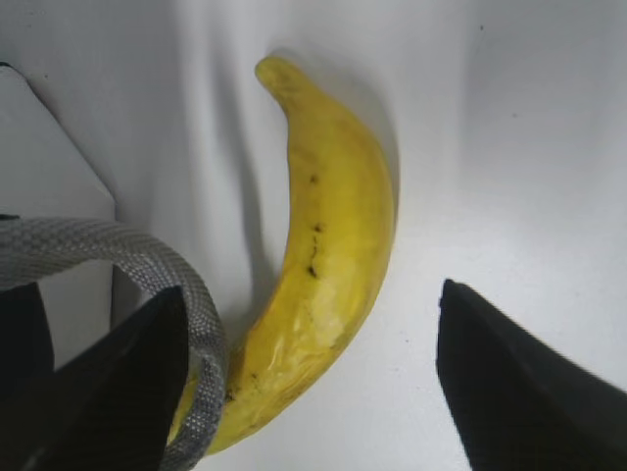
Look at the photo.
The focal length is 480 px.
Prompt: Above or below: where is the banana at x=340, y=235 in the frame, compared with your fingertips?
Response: Above

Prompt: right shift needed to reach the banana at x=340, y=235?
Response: Yes

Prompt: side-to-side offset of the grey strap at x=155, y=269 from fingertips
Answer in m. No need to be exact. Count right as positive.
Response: -0.05

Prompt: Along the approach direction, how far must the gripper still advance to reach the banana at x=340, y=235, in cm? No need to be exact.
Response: 5

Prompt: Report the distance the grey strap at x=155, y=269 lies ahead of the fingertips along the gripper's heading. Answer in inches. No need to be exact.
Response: 1

